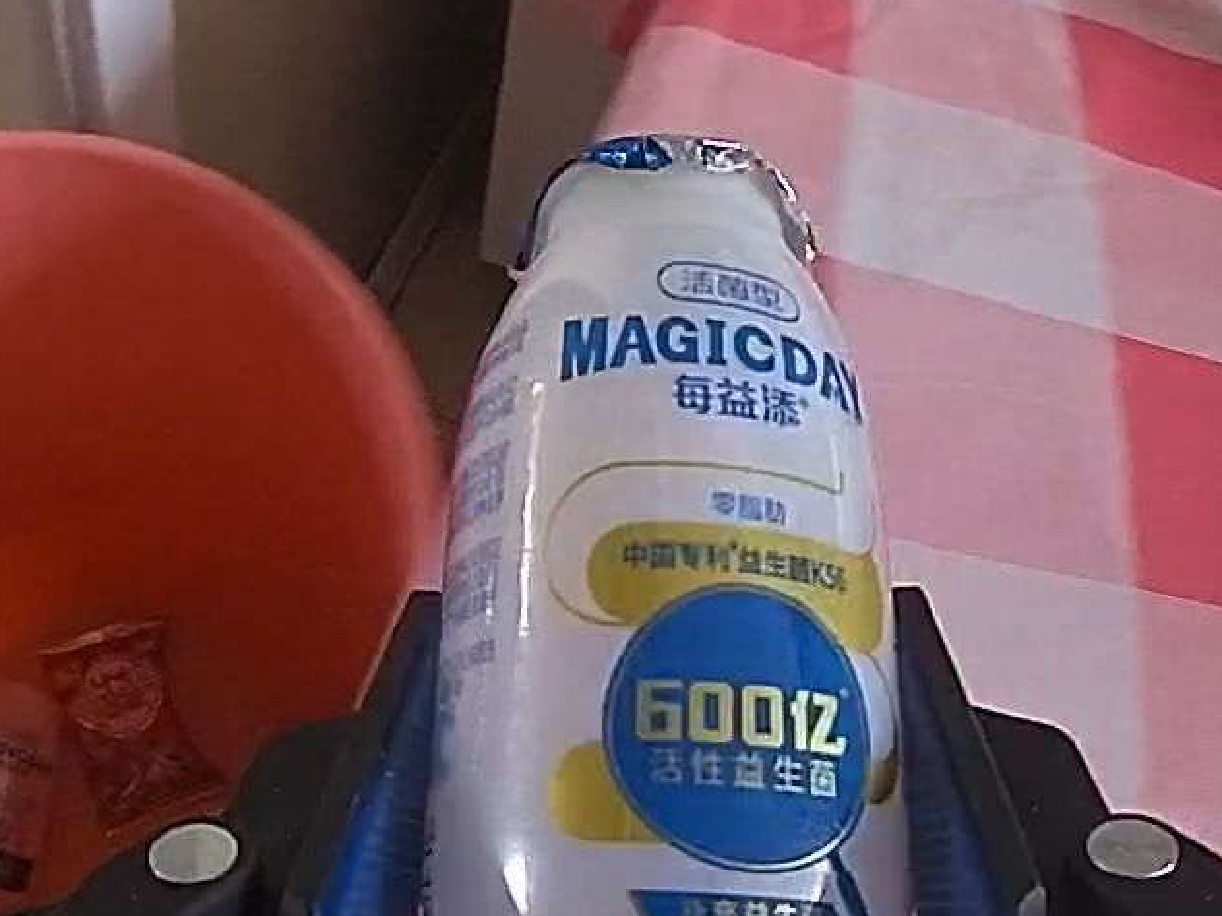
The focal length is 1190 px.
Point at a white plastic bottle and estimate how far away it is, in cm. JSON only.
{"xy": [667, 839], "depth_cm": 8.2}
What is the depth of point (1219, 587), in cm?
18.1
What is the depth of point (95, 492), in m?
0.366
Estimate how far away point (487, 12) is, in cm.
94.5
